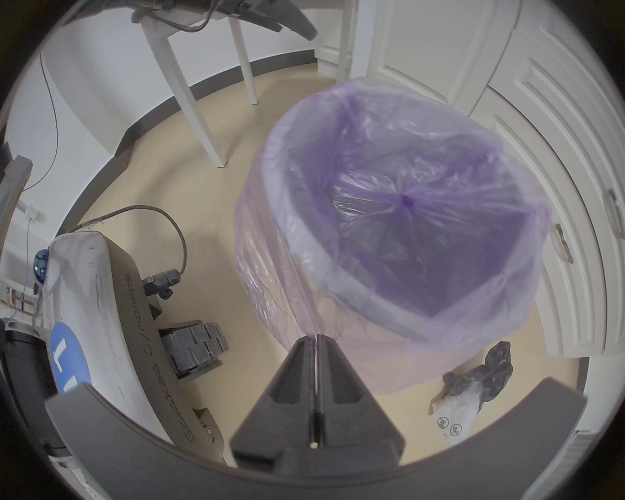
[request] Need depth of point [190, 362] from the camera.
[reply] 0.156 metres.
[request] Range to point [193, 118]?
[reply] 0.255 metres.
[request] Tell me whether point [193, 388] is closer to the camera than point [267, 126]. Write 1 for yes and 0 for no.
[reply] 1
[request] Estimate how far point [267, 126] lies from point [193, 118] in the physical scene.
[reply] 0.256 metres.
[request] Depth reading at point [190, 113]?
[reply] 0.242 metres.
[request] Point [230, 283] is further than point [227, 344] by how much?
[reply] 0.083 metres.
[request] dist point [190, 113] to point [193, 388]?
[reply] 0.567 metres.
